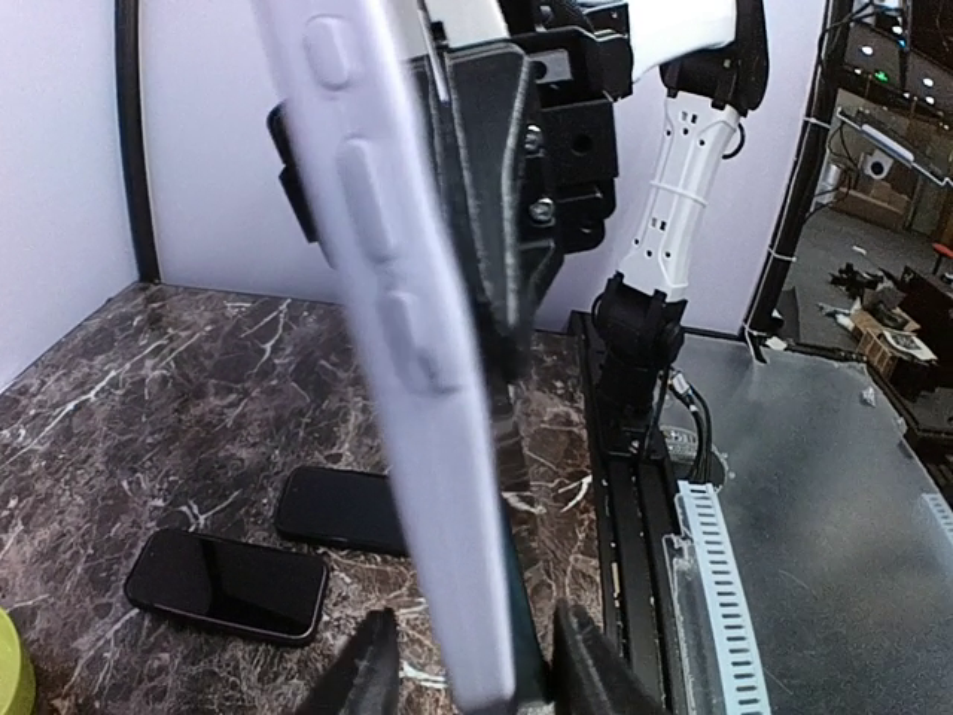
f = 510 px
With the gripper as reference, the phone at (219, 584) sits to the left.
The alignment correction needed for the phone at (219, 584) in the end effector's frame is 179 millimeters to the left and 188 millimeters down.
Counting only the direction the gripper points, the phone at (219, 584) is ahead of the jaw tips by 158 millimeters.
